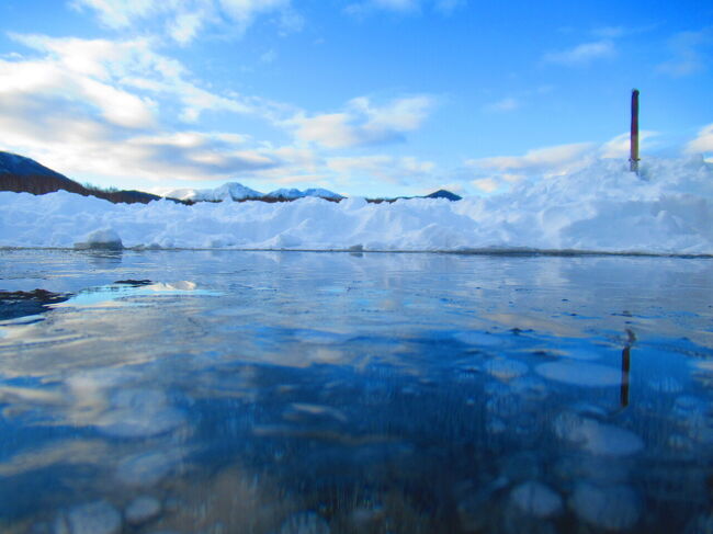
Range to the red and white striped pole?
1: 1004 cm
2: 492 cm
2
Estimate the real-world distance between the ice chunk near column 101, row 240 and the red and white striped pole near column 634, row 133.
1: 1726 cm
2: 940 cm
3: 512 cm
3
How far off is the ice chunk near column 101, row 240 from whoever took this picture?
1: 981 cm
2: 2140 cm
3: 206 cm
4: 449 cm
4
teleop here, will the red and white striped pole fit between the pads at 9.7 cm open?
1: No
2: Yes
2
